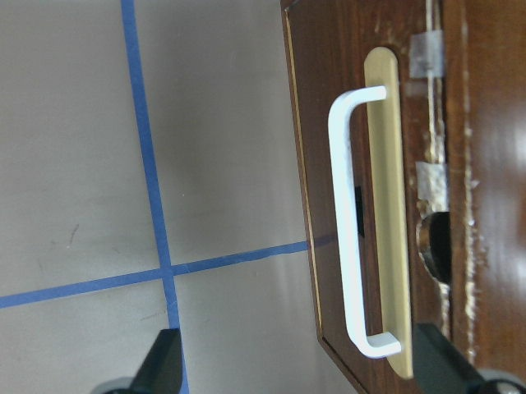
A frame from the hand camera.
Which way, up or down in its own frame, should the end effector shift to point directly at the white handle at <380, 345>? Shift down.
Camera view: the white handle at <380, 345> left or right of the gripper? right
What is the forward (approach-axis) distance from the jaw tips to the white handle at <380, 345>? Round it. Around 0.08 meters forward.
